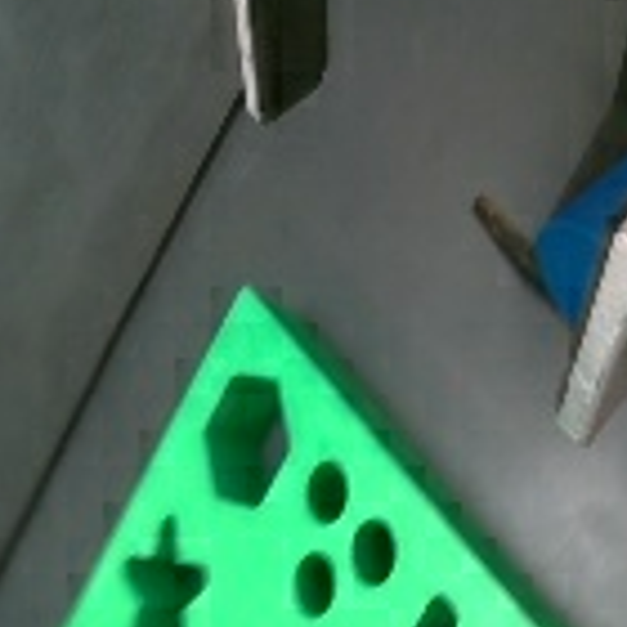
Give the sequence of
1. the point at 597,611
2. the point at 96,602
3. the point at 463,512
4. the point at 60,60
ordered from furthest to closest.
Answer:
the point at 60,60 > the point at 96,602 > the point at 463,512 > the point at 597,611

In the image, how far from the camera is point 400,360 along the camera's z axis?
1.215 feet

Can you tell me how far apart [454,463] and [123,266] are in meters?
0.245

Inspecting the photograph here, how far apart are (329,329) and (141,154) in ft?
0.510

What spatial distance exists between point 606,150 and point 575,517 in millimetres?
131

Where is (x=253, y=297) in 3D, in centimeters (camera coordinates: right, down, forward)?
(-3.0, -0.6, 36.7)

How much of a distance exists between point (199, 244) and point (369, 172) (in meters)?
0.123

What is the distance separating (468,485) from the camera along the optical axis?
0.338 meters

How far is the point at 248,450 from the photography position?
15.47 inches

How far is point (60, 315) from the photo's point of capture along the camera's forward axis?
0.473 metres

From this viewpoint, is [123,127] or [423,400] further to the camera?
[123,127]

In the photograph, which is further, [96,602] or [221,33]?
[221,33]

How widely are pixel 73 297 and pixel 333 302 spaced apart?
18.2 centimetres

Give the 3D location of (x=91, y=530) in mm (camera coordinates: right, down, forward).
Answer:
(-144, 107, 465)

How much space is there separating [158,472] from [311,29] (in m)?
0.259

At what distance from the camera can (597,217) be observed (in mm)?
240

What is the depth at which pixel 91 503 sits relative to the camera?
0.470 m

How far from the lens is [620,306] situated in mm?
108

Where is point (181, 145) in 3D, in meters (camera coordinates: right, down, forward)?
(-0.083, -0.080, 0.461)

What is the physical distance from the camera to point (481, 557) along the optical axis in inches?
11.21

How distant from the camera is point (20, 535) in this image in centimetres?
50.0

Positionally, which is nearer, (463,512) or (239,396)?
(463,512)

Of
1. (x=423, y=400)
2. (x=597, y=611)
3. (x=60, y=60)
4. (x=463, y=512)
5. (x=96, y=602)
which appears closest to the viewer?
(x=597, y=611)
